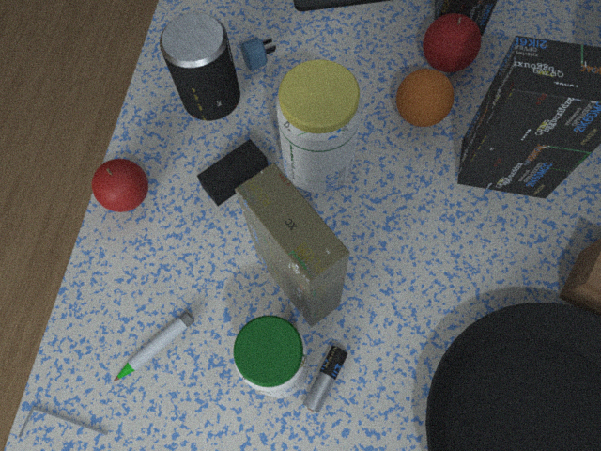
[INFO] measured distance the battery at pixel (325, 379) to the box at pixel (294, 243): 19 cm
[INFO] greater camera distance (the box at pixel (294, 243), pixel (352, 330)): Pixel (352, 330)
[INFO] the battery at pixel (325, 379) depth (from camera): 50 cm
[INFO] line length pixel (352, 330) to pixel (21, 201): 111 cm
[INFO] camera depth of pixel (560, 118): 45 cm
[INFO] camera range to the marker at pixel (156, 345): 52 cm
[INFO] camera-to-pixel (529, 438) distance: 49 cm
[INFO] range to the jar at pixel (318, 124): 47 cm
